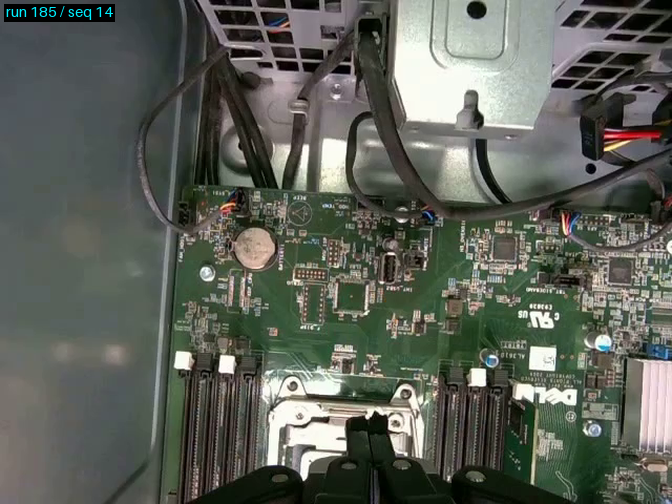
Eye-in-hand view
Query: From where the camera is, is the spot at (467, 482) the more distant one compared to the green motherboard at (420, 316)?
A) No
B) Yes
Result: A
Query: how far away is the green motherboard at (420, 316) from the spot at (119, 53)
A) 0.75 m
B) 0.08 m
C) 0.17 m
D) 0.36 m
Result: C
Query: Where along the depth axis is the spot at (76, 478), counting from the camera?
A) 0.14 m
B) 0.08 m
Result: A
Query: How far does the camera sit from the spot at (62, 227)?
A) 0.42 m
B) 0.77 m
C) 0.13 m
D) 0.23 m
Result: C
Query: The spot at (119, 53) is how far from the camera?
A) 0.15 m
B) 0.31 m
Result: A
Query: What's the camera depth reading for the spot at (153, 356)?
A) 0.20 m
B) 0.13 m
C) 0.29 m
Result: A
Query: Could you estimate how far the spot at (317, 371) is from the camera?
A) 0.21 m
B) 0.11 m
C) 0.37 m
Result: A
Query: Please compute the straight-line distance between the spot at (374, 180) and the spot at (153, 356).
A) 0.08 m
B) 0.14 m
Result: B
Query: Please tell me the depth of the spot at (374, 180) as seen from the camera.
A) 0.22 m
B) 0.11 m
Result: A
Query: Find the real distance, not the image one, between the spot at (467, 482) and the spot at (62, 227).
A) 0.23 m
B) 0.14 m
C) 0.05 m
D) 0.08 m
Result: B
